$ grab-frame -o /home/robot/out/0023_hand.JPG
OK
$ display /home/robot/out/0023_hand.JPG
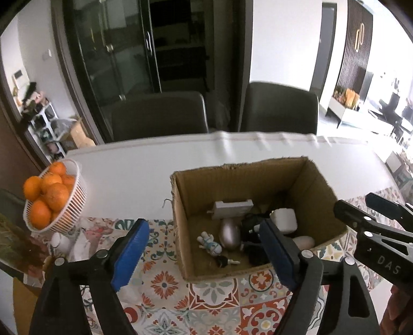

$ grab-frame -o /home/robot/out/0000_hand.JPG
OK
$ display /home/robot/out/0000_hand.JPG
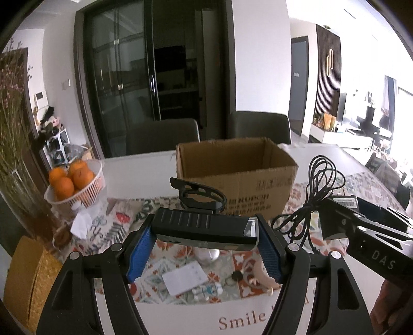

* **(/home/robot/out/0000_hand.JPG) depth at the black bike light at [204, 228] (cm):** 9.6
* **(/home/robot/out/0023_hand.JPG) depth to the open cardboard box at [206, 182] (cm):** 25.2
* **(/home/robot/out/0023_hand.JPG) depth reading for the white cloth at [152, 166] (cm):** 45.1
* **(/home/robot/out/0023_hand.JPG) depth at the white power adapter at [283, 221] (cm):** 25.8
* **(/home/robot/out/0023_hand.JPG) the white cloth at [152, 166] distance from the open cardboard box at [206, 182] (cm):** 25.2
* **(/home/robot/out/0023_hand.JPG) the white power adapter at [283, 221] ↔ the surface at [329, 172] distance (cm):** 31.4
